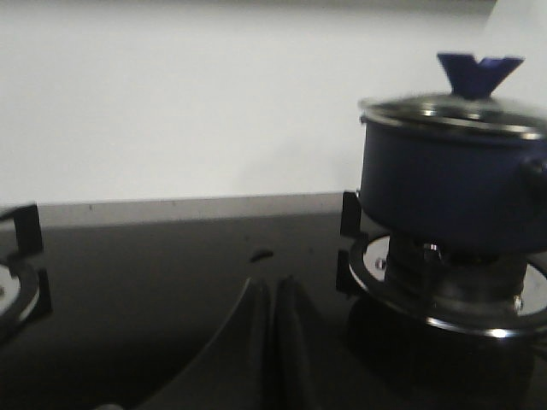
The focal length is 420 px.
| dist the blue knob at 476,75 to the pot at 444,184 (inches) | 3.5 |
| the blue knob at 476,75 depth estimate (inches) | 12.1 |
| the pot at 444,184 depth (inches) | 11.2 |
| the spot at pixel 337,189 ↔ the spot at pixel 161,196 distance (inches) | 10.0 |
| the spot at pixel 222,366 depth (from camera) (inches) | 2.8 |
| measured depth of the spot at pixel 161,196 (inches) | 22.5 |
